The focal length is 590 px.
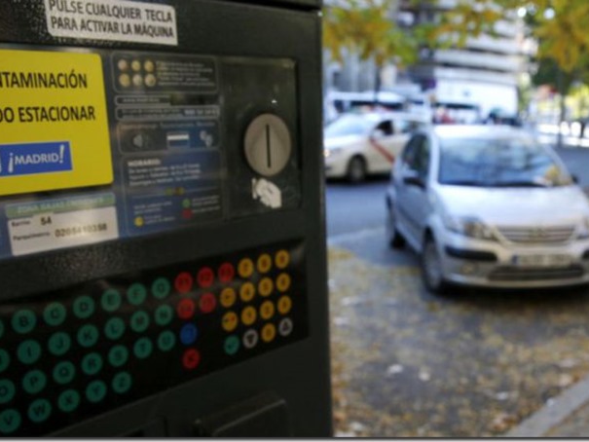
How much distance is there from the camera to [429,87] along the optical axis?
43971 mm

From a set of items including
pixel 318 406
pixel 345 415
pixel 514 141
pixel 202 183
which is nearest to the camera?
pixel 202 183

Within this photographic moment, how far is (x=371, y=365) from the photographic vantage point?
4330 millimetres

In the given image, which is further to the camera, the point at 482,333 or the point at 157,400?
the point at 482,333

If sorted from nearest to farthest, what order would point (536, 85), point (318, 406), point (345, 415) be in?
point (318, 406)
point (345, 415)
point (536, 85)

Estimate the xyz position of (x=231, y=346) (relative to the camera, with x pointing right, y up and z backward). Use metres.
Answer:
(-0.12, -0.23, -1.11)

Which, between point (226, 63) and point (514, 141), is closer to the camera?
point (226, 63)

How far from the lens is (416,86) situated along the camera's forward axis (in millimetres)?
47944

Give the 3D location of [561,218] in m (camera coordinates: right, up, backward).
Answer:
(2.35, 0.02, -5.16)

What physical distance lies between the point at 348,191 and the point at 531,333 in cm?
762

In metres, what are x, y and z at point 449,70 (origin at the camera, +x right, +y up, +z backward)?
(15.02, 14.59, -56.94)

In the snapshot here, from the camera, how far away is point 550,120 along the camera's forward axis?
192 ft

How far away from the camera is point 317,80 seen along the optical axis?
116 cm

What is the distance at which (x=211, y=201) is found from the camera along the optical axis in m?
1.03

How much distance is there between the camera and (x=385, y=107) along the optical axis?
25.2m

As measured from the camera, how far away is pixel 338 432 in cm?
350

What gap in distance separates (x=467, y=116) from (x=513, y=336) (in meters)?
30.5

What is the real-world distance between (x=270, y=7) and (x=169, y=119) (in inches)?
11.6

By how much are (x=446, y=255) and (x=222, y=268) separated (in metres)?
4.51

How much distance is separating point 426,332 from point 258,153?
4077mm

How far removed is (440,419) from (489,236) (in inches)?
81.1

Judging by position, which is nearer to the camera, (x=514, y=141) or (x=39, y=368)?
(x=39, y=368)

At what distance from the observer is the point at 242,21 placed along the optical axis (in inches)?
40.9
